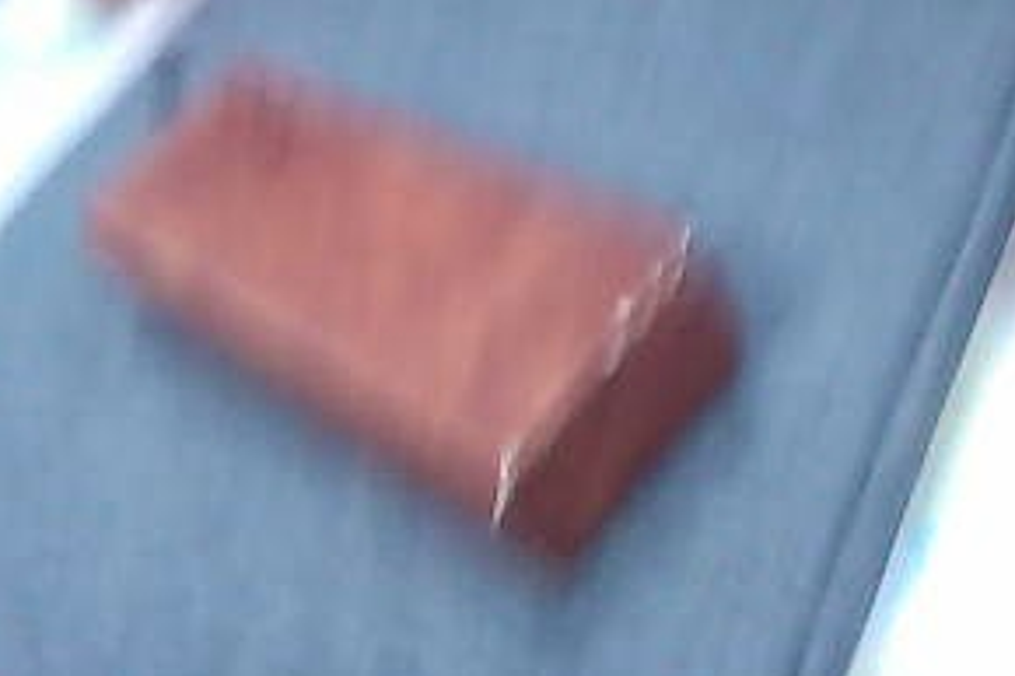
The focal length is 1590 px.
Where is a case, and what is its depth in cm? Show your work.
Position in the image: (418, 292)
Opposite edges: (330, 420), (503, 156)
Size in the image = sqrt((503 - 330)**2 + (420 - 156)**2) = 316 px
Actual size ~ 6.7 cm
Depth = focal length * actual size / size in the image = 1590 * 6.7 / 316 = 33.7 cm
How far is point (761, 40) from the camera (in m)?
0.398
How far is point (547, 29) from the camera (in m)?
0.430
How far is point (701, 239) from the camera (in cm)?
35.6
